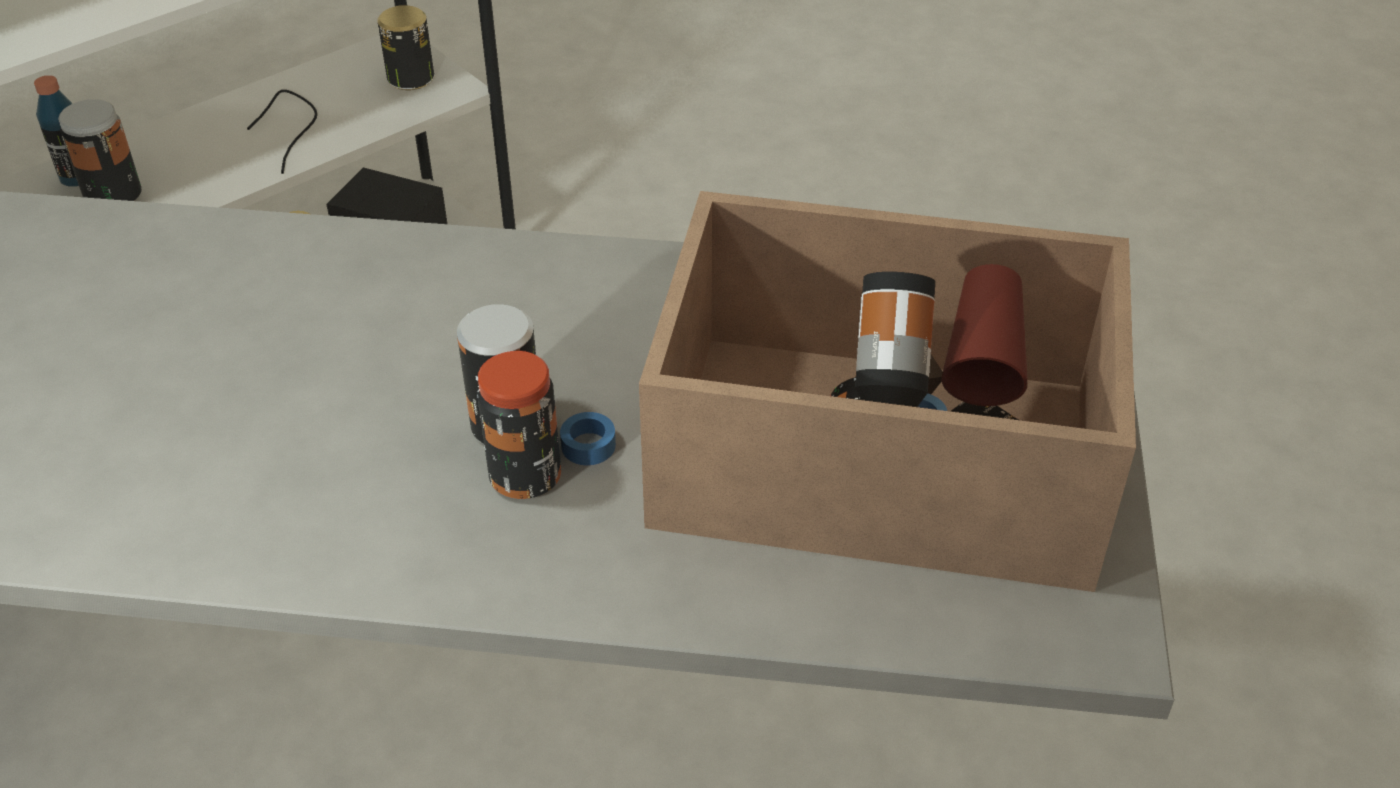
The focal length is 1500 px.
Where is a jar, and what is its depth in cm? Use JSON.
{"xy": [519, 424], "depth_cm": 124.3}
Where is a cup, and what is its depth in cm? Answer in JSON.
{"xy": [988, 338], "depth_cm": 124.2}
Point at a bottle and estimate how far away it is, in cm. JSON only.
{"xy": [895, 338], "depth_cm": 121.0}
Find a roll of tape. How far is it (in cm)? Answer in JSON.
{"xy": [591, 449], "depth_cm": 133.0}
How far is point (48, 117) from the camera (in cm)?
207.2
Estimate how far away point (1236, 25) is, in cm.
310.6
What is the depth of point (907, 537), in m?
1.234
